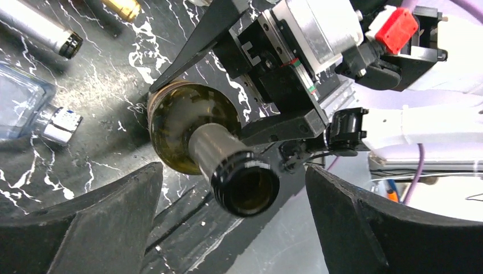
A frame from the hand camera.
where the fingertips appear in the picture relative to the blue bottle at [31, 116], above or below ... below
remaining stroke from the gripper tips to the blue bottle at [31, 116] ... 7 cm
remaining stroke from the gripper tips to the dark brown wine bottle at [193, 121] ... 5 cm
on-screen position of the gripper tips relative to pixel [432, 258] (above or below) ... above
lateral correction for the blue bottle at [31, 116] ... left
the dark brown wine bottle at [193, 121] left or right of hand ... left
